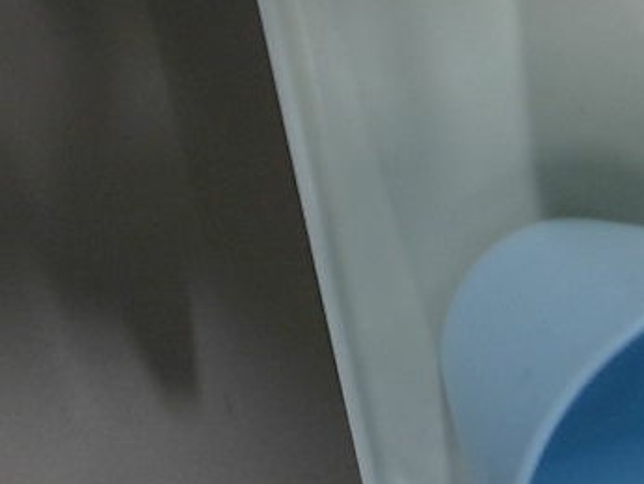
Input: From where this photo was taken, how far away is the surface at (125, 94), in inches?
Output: 7.1 inches
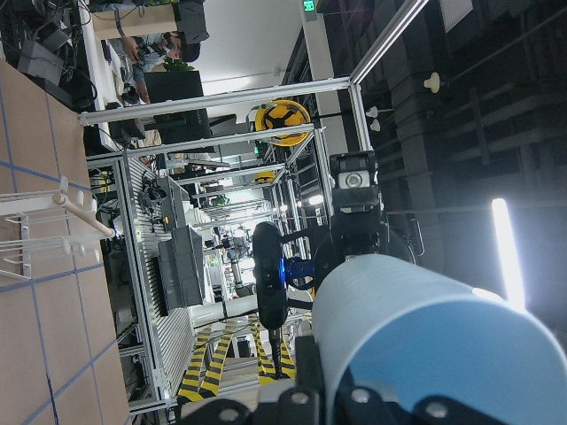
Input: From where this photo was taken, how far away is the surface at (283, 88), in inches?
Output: 51.5 inches
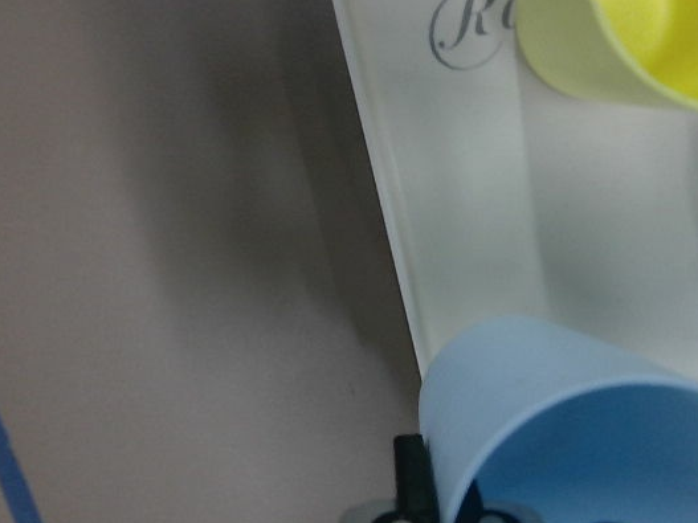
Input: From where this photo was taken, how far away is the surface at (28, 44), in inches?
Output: 7.9 inches
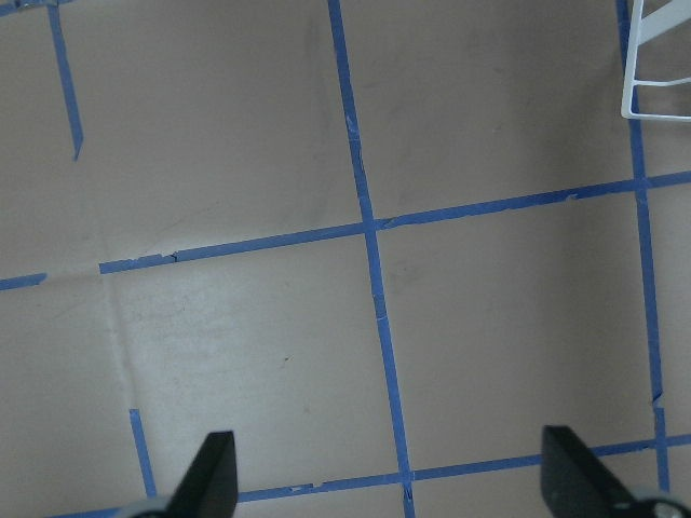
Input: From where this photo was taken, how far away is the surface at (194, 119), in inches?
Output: 17.4 inches
